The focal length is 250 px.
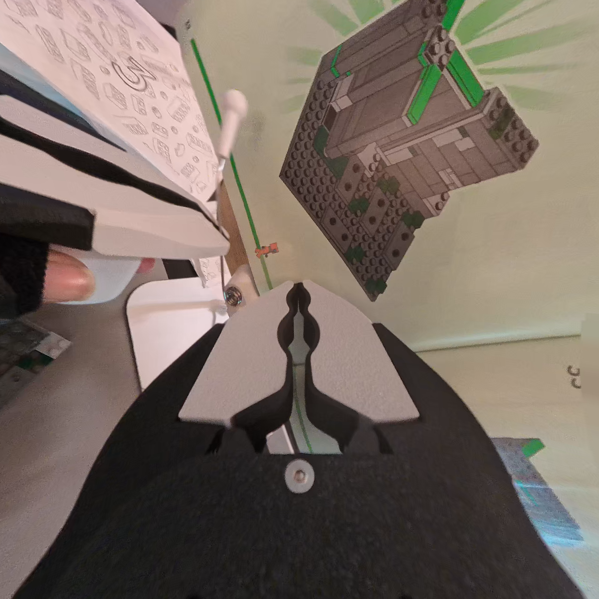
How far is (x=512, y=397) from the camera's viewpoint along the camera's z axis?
0.383 feet

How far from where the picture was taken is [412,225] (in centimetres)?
10.5

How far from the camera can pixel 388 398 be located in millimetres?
69

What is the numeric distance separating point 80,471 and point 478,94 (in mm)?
370

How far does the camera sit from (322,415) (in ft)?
0.236

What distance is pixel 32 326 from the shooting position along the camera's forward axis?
0.206 m

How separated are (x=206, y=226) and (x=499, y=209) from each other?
0.117 m

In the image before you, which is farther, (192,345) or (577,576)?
(577,576)

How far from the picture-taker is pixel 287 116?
0.394 feet

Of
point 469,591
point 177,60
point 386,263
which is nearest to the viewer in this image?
point 469,591

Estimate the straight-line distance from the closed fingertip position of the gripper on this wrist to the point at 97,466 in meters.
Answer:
0.109

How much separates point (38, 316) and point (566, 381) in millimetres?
352

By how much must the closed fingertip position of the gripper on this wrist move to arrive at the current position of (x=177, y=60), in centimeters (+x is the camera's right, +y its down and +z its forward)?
(-14.2, -27.0, 14.8)

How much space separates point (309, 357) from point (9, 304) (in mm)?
94

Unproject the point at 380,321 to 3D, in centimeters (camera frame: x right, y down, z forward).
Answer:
(3.8, 1.0, 11.7)

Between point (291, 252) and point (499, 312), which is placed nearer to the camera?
point (499, 312)

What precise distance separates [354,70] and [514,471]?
203mm

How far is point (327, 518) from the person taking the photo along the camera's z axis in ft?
0.144

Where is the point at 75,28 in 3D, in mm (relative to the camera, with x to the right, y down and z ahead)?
(-188, -227, 211)

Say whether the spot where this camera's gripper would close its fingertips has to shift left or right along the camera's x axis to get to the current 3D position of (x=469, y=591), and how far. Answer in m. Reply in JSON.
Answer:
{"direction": "right", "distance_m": 0.025}

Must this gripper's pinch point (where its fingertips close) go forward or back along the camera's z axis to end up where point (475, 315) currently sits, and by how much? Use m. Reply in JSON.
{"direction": "back", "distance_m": 0.041}

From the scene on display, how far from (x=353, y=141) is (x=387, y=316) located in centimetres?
7.9

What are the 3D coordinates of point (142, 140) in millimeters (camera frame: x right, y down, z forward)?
(-148, -149, 237)

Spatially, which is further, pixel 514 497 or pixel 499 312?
pixel 499 312

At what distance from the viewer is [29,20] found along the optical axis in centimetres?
18.4

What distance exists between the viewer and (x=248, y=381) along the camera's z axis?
73 millimetres

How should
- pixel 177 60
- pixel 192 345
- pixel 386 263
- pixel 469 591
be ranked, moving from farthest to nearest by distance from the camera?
pixel 177 60 > pixel 386 263 > pixel 192 345 > pixel 469 591
